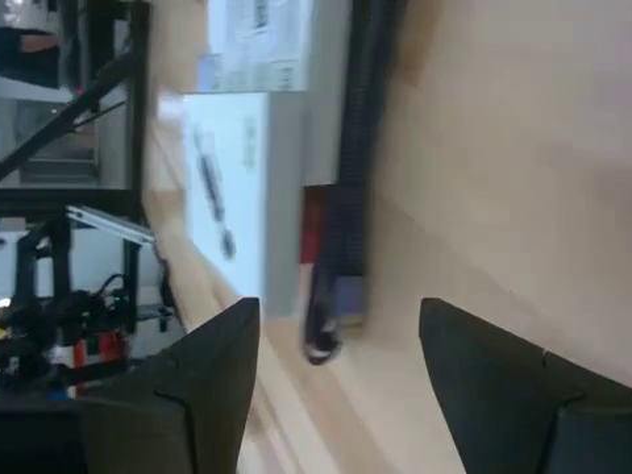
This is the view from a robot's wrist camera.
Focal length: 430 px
Prompt: Camera-to-point [240, 223] range?
Response: Approximately 171mm

Prompt: Quick check: how far is point [183, 196] from point [374, 204]?
Response: Approximately 321mm

Prompt: What depth would a depth sensor at the camera report for point [466, 145]?
Response: Approximately 138mm

Prompt: Which sits closer to the camera, point [489, 275] or point [374, 204], in this frame?
Response: Point [489, 275]

Prompt: Find which of point [183, 196] and point [576, 80] lies farther from the camera.
Response: Point [183, 196]

Prompt: 50mm: is point [557, 95] farther than that from the camera?
Response: Yes

Prompt: What is the true 3D distance from point [557, 95] to point [240, 223]?
Response: Approximately 114mm

